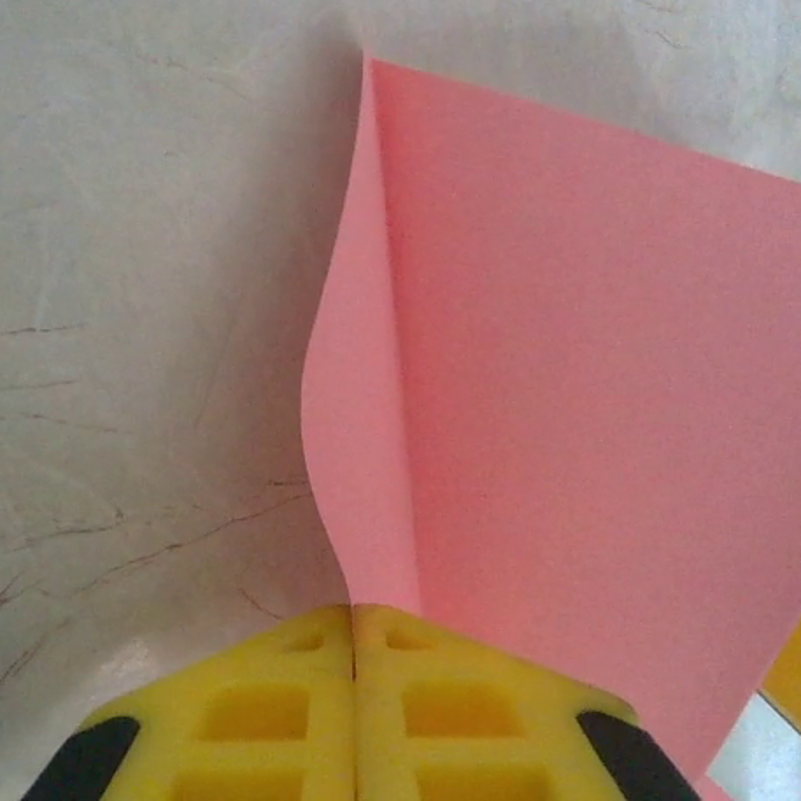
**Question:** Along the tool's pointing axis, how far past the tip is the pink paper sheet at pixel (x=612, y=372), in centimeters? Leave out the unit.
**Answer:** 4.0

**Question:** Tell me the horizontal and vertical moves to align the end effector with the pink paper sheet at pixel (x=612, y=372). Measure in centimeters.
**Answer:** 4.5 to the right / 2.2 up

